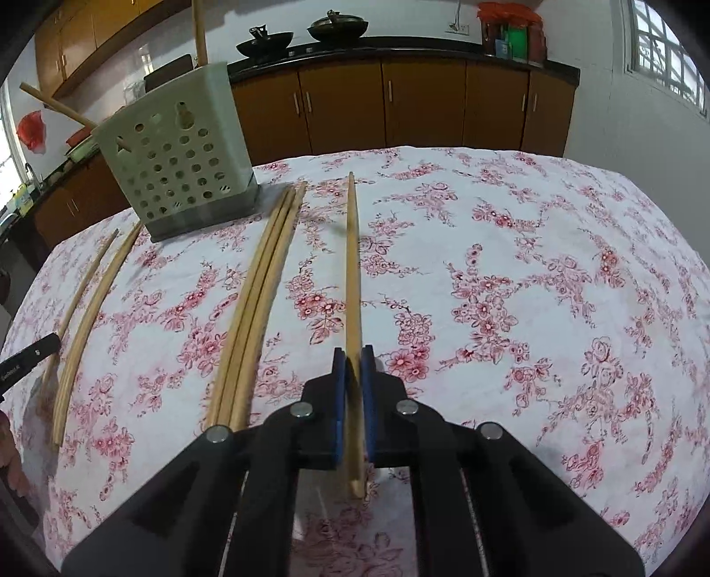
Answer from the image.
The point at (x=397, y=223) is 0.0in above the tabletop.
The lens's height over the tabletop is 4.9in.
